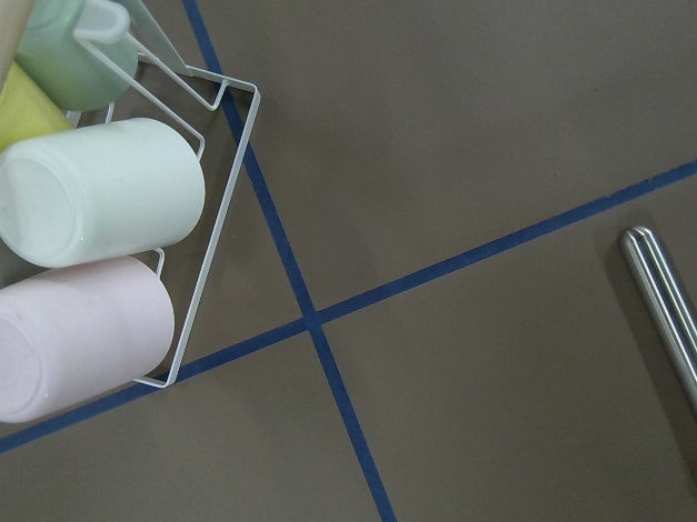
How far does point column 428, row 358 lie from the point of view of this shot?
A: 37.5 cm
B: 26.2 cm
A
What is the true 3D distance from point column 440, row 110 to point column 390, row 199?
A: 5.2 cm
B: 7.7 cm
B
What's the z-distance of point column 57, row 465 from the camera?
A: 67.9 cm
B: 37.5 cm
B
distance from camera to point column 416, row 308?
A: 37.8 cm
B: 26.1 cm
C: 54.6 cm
A
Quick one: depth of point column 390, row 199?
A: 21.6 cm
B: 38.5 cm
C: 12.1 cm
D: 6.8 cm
B
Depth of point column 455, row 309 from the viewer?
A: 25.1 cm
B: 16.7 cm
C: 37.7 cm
C
